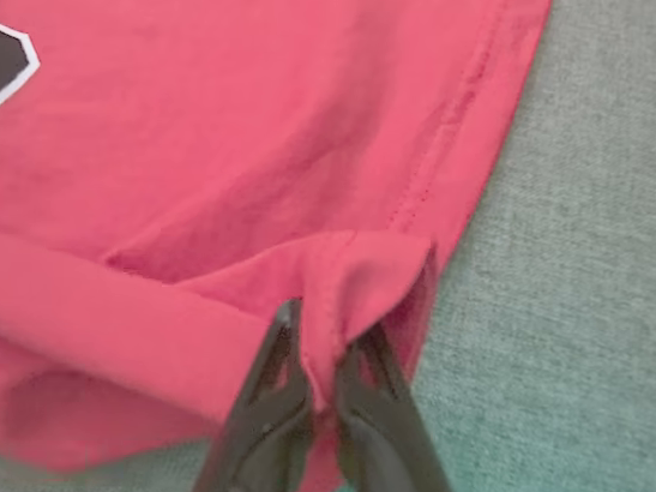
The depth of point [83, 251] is 14.0 centimeters.
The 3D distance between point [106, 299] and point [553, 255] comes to 10.2 centimeters.
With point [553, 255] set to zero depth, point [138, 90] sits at 2.3 centimeters.
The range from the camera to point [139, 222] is 14.3 centimeters.
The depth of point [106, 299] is 11.9 centimeters.
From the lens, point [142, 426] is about 12.4 centimeters away.
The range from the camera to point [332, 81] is 15.9 centimeters.
